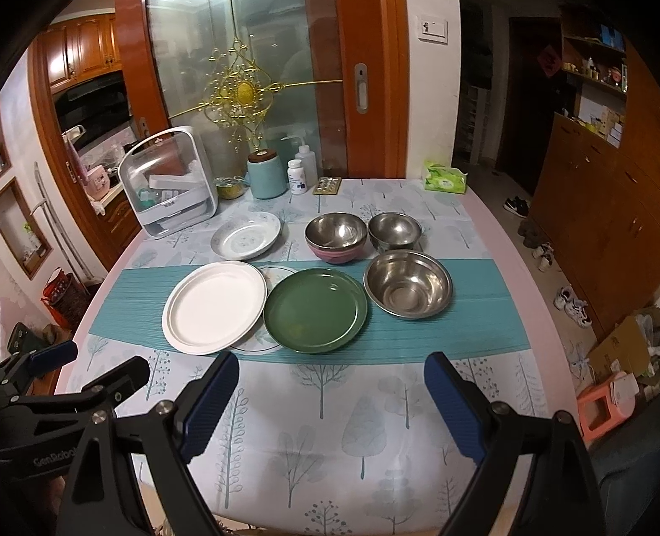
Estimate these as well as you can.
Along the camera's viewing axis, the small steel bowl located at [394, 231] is 52.2 cm out.
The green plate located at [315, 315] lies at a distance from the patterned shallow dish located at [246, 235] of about 29.8 cm.
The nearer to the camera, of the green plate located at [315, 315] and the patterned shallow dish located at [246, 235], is the green plate.
